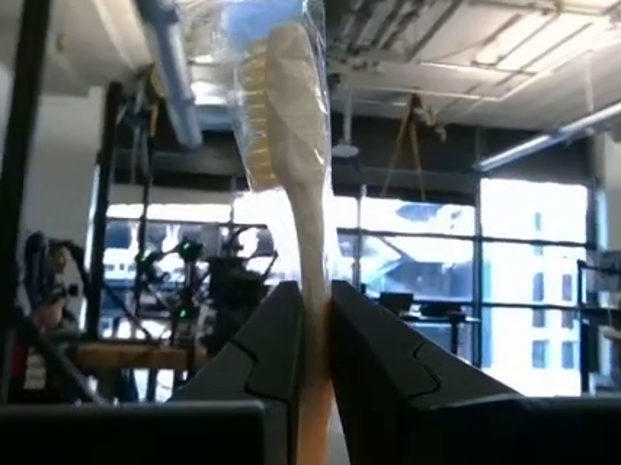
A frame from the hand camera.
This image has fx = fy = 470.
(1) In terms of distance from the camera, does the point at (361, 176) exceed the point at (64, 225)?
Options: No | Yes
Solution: Yes
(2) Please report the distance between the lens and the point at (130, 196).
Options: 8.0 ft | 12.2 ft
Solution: 12.2 ft
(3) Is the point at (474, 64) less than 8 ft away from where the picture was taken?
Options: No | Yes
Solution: No
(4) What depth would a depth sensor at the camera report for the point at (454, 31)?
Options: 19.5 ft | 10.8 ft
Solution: 10.8 ft
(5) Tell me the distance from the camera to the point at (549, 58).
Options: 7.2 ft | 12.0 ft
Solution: 12.0 ft
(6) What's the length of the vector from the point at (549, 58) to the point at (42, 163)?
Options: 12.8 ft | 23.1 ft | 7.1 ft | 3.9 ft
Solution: 12.8 ft
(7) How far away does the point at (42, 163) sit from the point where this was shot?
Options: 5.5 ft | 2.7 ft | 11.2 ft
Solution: 11.2 ft
